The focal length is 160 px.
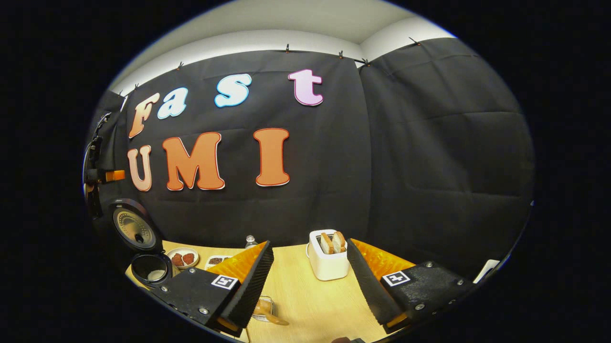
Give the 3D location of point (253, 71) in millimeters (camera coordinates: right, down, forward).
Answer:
(-290, -641, 616)

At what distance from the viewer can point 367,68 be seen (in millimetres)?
727

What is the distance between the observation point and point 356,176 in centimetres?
81.9

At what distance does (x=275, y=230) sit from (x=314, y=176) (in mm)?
393

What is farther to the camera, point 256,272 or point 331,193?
point 331,193

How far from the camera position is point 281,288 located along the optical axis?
1.332 feet

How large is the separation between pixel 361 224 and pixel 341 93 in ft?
2.973

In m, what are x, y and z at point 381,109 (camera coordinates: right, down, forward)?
(0.425, -0.420, 0.721)

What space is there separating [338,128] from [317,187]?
0.375 metres

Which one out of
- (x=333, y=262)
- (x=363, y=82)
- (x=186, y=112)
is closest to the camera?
(x=333, y=262)

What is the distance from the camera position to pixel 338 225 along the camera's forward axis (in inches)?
32.91

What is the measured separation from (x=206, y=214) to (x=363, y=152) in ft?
3.129

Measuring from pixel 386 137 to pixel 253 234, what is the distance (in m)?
0.937

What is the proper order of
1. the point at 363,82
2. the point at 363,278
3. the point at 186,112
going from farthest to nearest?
the point at 363,82 > the point at 186,112 > the point at 363,278

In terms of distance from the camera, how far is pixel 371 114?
79.2cm

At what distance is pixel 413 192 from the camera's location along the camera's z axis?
586 millimetres

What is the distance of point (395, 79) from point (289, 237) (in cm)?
119.1

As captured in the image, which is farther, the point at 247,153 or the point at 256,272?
the point at 247,153

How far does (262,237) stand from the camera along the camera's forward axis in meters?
0.762

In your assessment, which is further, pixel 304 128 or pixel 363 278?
pixel 304 128

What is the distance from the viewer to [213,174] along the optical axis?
64.7cm

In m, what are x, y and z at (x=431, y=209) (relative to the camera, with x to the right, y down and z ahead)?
(0.554, 0.173, 0.490)

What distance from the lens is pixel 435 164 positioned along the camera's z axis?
19.01 inches
